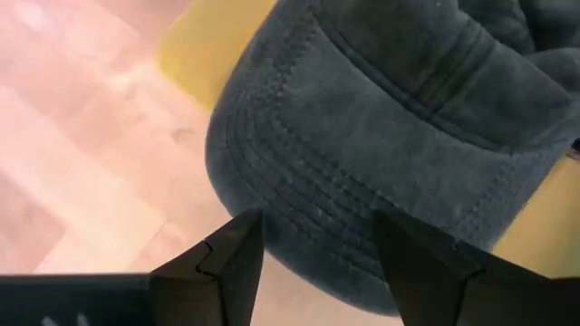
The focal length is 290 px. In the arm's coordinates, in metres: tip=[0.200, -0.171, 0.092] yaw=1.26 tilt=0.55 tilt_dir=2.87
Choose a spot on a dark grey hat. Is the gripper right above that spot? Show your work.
Dark grey hat: at (390, 118)
Going straight down, the gripper lands at: (319, 216)
Error right in the picture ≈ 0.035 m
Error up in the picture ≈ 0.046 m
Picture right, in the arm's axes = (cos(yaw), sin(yaw)) = (cos(1.26), sin(1.26)) = (0.306, 0.952)
Picture up, in the arm's axes = (-sin(yaw), cos(yaw)) = (-0.952, 0.306)
Move = error right × picture right + error up × picture up = 0.035 × (0.306, 0.952) + 0.046 × (-0.952, 0.306) = (-0.033, 0.047) m
Target = tip + move = (0.200, -0.171) + (-0.033, 0.047) = (0.167, -0.124) m
Length of the move = √((-0.033)² + 0.047²) = 0.057 m
Lined up (within 0.02 m)? 0.057 ≥ 0.02, so no
